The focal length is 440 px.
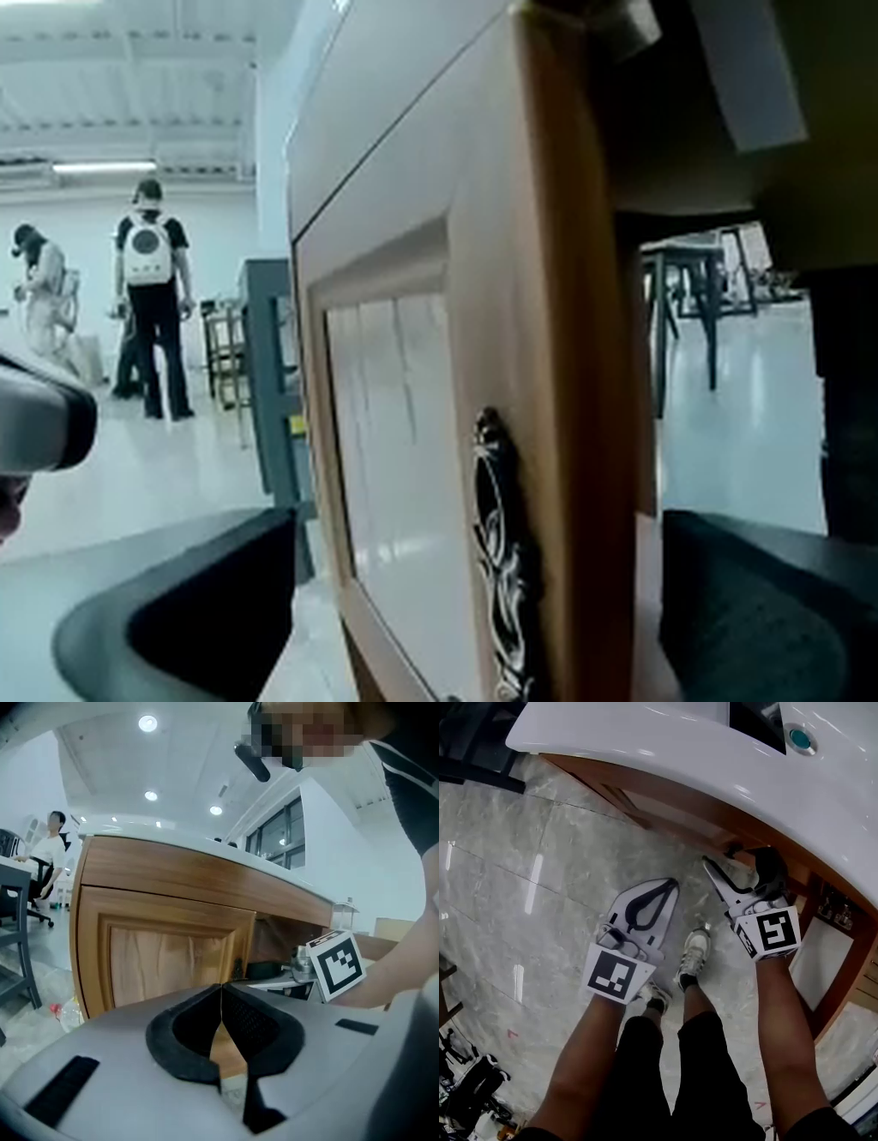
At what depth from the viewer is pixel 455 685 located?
0.157 metres

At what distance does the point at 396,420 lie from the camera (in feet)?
0.590

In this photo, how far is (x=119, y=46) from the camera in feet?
8.286

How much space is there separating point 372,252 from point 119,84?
15.681 ft

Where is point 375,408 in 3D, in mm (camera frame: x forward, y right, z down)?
(203, -29, 26)

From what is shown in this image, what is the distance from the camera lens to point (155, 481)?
1780 mm

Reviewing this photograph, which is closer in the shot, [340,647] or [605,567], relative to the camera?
[605,567]

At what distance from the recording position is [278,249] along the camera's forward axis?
2.939 metres

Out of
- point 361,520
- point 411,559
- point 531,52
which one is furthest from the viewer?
point 361,520

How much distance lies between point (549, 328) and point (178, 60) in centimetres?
404.9

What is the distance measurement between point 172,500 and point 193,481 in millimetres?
178

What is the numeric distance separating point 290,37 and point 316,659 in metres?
3.481

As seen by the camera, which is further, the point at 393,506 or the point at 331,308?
the point at 331,308

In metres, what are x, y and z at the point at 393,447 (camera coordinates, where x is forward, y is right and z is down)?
(0.187, -0.019, 0.040)

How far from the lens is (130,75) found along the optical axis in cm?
304.9

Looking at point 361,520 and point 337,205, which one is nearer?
point 337,205

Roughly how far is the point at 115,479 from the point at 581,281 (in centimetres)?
240.1

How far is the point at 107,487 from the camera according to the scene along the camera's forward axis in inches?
68.01

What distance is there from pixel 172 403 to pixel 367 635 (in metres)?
3.326

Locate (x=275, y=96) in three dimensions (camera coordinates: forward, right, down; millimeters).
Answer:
(2864, -1239, -1848)

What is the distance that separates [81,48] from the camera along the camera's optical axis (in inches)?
94.81

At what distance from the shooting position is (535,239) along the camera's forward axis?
7.3 centimetres

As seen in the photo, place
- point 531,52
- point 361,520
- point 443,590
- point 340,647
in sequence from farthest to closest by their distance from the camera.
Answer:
1. point 340,647
2. point 361,520
3. point 443,590
4. point 531,52
